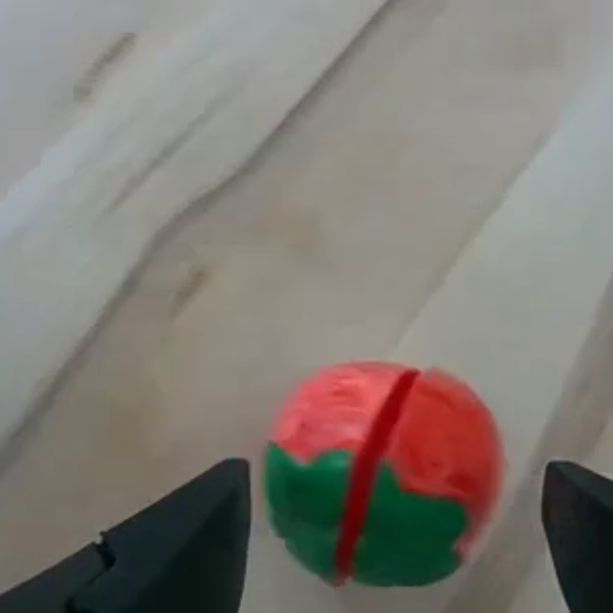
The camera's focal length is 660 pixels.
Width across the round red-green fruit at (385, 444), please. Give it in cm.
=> 4.2cm
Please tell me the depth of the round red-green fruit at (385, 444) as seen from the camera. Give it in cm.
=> 10.9cm
